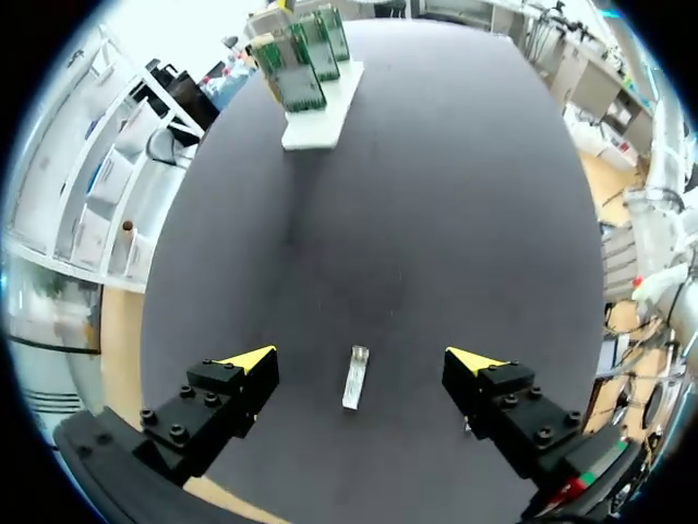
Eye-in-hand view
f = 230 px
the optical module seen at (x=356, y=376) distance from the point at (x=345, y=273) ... 96 mm
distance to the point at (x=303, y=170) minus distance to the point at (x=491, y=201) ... 46 mm
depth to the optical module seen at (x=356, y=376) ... 185 mm
